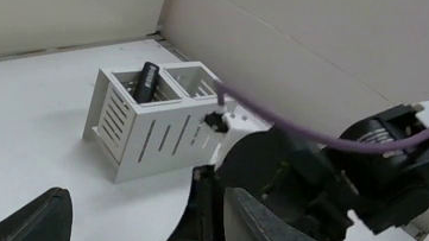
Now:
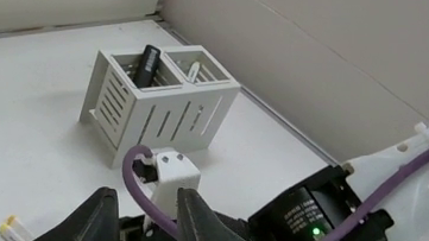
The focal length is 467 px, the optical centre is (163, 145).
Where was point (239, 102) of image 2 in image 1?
[238, 115]
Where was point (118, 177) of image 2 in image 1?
[121, 189]
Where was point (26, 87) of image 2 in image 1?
[31, 107]
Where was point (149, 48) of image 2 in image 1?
[147, 64]
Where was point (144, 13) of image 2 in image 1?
[145, 33]
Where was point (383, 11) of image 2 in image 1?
[377, 22]
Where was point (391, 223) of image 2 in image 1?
moved
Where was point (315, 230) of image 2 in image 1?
moved
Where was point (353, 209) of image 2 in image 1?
moved
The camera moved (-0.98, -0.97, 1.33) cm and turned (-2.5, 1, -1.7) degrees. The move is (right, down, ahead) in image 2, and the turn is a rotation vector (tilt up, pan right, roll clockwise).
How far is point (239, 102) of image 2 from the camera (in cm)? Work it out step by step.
Match in image 1: (238, 115)
Lens distortion: small
Corrected for the turn = (238, 115) rotated by (2.5, -1, 1.7) degrees = (231, 97)
Disparity in x = 231 − 239 = -8 px, too small to triangulate
Estimated depth ≈ 90.9 cm
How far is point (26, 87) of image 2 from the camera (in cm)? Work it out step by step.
Match in image 1: (31, 107)
Lens distortion: small
Corrected for the turn = (31, 107) rotated by (2.5, -1, 1.7) degrees = (23, 82)
Disparity in y = 82 − 87 = -5 px, too small to triangulate
Estimated depth ≈ 73.0 cm
